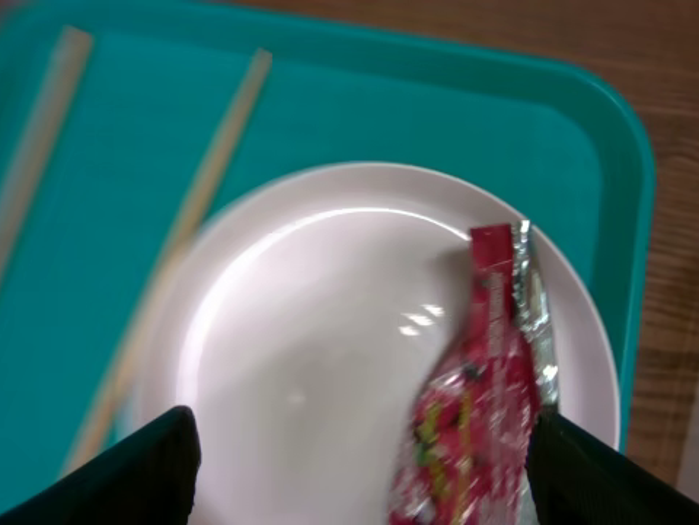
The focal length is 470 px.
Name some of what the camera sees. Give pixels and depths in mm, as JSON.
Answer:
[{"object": "round pale pink plate", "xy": [293, 336], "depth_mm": 200}, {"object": "flat teal plastic tray", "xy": [335, 80], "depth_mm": 222}, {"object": "red printed snack wrapper", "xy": [474, 387], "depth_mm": 177}]

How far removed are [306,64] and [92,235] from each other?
0.13 meters

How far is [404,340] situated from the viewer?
0.20 metres

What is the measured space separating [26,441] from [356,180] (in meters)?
0.18

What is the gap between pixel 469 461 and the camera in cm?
17.8

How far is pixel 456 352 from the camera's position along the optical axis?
0.18m

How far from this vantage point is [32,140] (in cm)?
22.2

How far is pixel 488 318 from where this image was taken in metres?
0.17

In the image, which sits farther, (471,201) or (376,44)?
(376,44)

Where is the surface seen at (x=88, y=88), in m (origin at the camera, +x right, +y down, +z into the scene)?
(-0.124, -0.083, 0.225)

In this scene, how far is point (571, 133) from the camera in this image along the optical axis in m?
0.21

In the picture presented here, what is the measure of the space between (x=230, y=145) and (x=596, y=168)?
16.6cm

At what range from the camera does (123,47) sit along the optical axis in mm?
227

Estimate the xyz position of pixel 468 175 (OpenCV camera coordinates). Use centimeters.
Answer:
(5.4, -3.9, 21.4)

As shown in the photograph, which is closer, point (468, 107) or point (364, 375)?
point (364, 375)

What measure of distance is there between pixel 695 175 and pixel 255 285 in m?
0.21

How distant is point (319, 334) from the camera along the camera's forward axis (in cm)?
20.0

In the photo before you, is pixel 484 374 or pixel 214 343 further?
pixel 214 343
